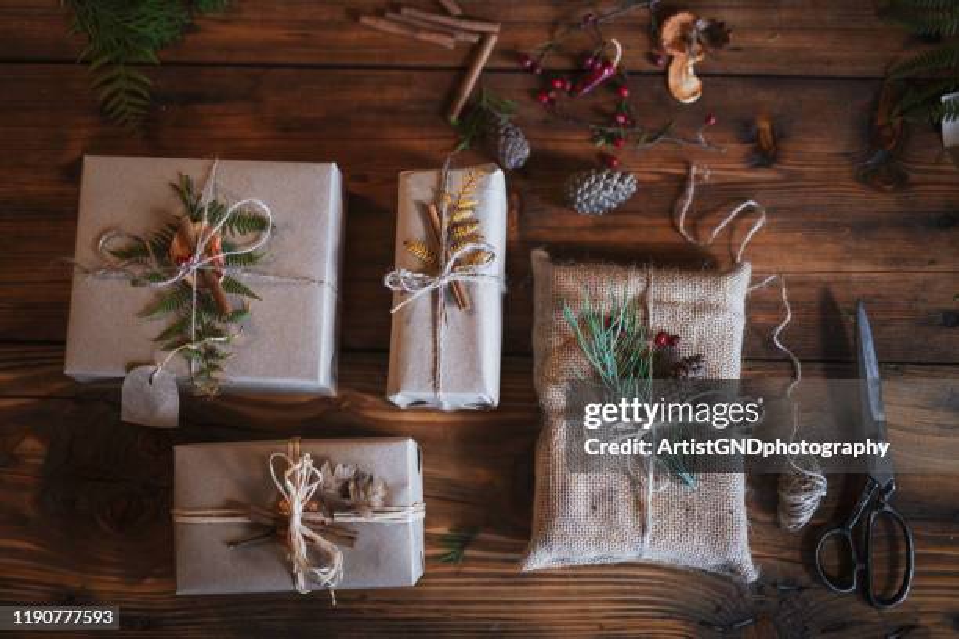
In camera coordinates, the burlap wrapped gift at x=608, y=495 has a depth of 831 mm.
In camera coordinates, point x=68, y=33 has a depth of 937 mm.
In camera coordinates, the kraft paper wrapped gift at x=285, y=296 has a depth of 824 mm.
